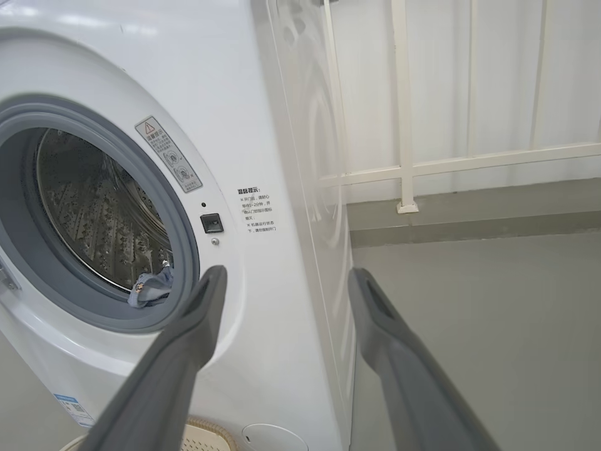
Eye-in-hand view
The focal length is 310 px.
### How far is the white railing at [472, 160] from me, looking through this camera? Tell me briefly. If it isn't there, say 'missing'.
About 960 millimeters from the camera.

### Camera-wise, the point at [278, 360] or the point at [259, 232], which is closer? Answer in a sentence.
It's the point at [259, 232].

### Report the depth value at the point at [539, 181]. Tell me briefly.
1044 millimeters, roughly.

